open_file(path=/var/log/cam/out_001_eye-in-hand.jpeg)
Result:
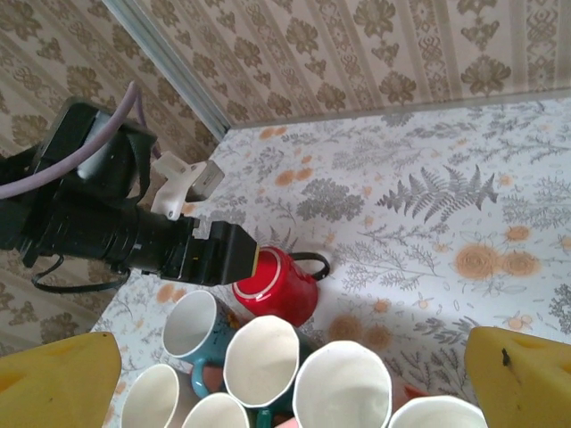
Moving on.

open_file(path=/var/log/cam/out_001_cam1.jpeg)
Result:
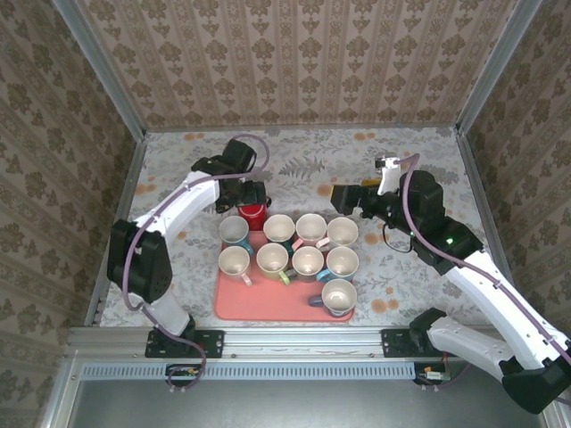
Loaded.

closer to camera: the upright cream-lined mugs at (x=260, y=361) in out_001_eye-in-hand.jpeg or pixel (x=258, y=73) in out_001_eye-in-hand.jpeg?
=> The upright cream-lined mugs at (x=260, y=361) in out_001_eye-in-hand.jpeg
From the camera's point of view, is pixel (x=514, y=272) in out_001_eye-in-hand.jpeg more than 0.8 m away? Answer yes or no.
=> No
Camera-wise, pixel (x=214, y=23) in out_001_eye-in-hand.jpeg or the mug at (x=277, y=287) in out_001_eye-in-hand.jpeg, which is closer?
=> The mug at (x=277, y=287) in out_001_eye-in-hand.jpeg
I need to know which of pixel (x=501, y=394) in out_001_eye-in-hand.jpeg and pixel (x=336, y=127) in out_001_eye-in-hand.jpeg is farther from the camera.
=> Pixel (x=336, y=127) in out_001_eye-in-hand.jpeg
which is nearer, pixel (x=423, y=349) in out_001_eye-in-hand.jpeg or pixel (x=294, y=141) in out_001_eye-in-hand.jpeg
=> Pixel (x=423, y=349) in out_001_eye-in-hand.jpeg
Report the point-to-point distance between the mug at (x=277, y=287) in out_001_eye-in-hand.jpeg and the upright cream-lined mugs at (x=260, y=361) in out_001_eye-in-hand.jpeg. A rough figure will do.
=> About 0.09 m
